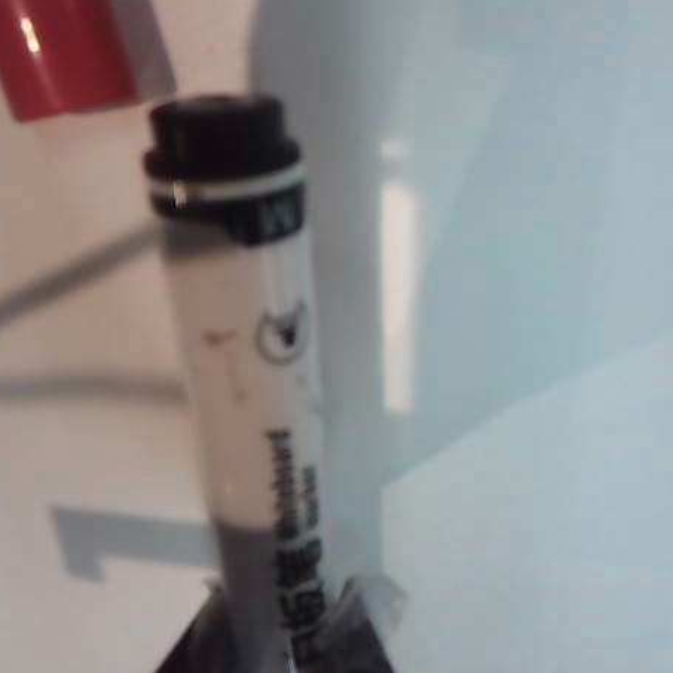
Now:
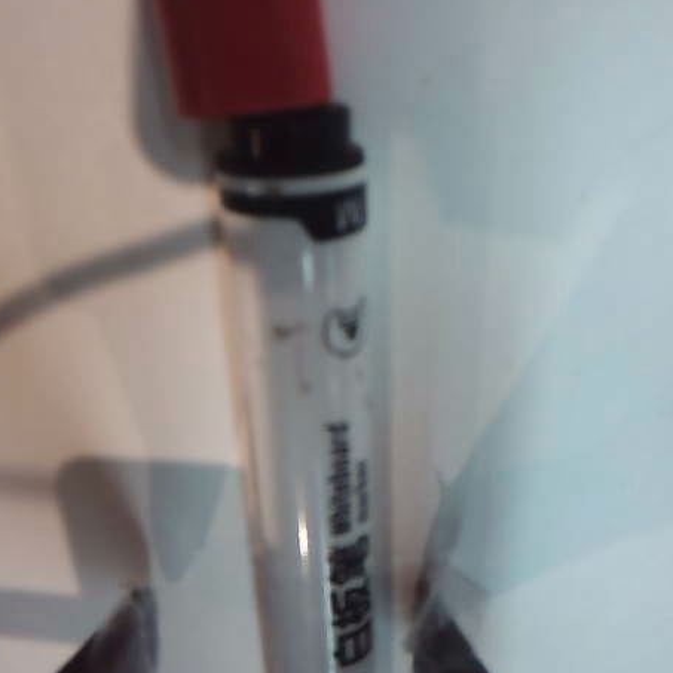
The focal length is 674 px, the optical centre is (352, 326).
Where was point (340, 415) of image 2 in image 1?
moved
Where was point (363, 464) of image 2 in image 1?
moved
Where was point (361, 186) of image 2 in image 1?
moved
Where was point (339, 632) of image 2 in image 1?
moved
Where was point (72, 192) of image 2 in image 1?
out of view
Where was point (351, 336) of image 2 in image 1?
moved
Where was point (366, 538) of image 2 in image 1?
moved
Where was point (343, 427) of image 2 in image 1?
moved
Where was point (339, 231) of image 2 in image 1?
moved
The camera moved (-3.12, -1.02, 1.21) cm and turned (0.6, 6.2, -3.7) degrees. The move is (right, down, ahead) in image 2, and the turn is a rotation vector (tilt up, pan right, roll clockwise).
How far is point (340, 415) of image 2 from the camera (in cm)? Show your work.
In image 1: it moved, so can't triangulate
Depth by eye ≈ 8.0 cm
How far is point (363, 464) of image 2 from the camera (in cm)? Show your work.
In image 1: it moved, so can't triangulate
Depth by eye ≈ 8.5 cm
